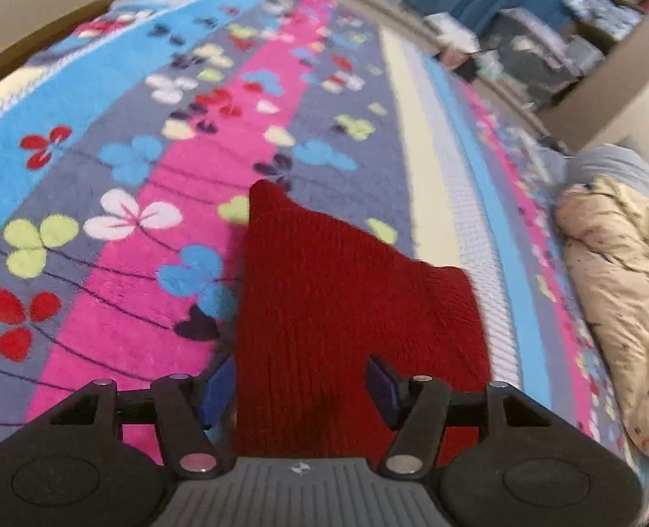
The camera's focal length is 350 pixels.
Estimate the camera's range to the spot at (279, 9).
0.77 metres
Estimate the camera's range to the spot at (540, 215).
0.91 metres
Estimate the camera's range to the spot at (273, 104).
0.47 metres
